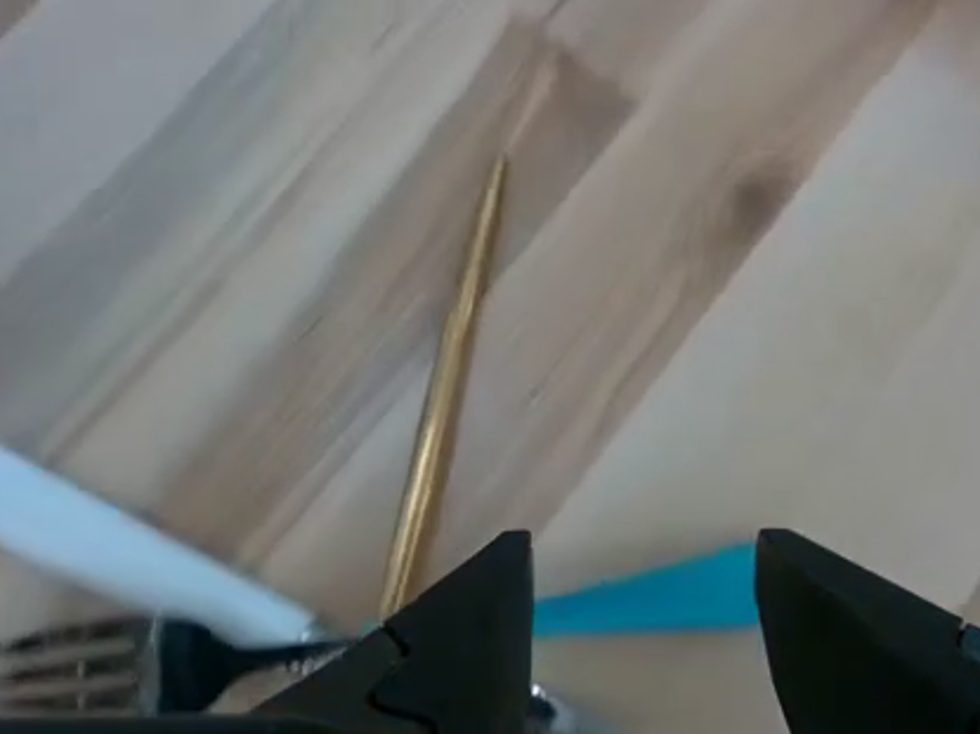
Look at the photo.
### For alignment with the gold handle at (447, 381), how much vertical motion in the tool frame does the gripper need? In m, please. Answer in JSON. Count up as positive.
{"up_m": 0.006}

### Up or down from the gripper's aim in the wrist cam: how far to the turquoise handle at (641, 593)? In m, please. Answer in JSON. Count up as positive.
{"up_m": -0.034}

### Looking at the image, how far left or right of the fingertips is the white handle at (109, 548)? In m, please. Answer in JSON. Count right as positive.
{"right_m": -0.111}

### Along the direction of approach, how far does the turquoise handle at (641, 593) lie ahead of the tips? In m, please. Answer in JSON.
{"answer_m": 0.048}

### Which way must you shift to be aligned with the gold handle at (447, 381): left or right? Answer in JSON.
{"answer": "left"}

